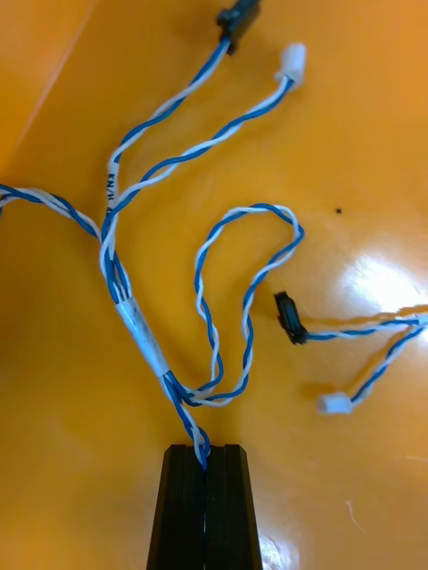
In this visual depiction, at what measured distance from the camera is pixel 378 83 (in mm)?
87

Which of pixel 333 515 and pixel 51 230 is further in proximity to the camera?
pixel 333 515

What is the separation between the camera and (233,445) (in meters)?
0.103

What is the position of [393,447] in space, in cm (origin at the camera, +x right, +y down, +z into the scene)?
(6.0, 5.2, 11.1)

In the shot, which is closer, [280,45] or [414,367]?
[280,45]

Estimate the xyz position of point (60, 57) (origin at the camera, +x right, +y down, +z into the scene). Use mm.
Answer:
(-34, -53, 80)

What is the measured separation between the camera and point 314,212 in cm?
9.3

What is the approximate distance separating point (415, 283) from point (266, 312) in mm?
43

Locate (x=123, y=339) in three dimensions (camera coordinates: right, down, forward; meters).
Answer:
(-0.023, 0.015, 0.097)

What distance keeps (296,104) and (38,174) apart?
66 millimetres

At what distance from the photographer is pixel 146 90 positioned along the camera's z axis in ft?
0.276

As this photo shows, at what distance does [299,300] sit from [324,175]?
3.4 cm

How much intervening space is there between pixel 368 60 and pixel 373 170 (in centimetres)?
2.7

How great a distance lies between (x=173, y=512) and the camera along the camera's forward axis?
80 mm

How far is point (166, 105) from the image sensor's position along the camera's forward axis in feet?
0.279

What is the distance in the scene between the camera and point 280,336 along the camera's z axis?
10.0 cm

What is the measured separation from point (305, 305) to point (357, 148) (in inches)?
1.71

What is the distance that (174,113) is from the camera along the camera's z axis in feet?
0.281

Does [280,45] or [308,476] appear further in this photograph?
[308,476]

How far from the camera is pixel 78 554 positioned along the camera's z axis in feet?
0.366

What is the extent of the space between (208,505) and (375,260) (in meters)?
0.077
